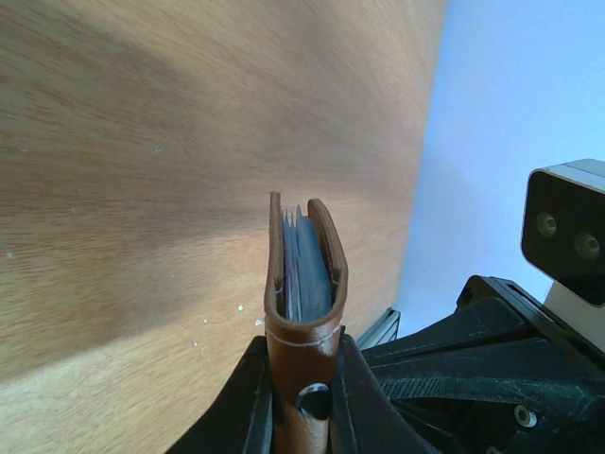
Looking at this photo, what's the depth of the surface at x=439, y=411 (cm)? about 15.1 centimeters
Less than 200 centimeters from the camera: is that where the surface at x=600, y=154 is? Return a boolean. true
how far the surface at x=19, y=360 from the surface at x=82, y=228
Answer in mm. about 47 millimeters
